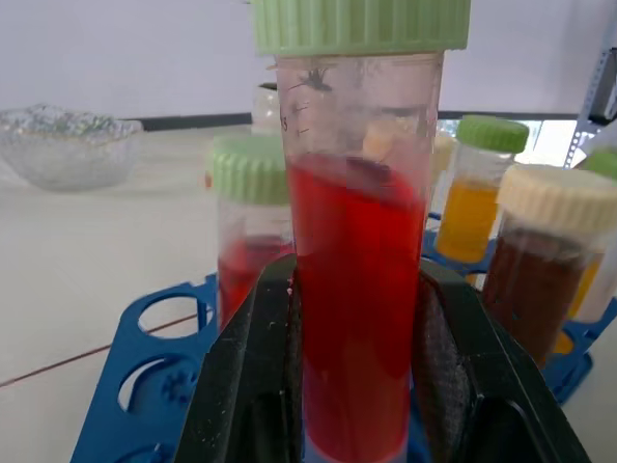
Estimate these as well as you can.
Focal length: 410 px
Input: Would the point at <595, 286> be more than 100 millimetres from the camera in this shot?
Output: Yes.
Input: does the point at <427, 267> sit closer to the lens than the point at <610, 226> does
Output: Yes.
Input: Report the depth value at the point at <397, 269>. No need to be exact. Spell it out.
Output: Seventy-six millimetres.
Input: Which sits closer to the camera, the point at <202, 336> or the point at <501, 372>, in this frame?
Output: The point at <501, 372>.
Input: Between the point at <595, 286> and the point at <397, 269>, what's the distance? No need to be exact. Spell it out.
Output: One hundred forty-six millimetres.
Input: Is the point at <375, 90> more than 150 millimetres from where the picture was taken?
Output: No.
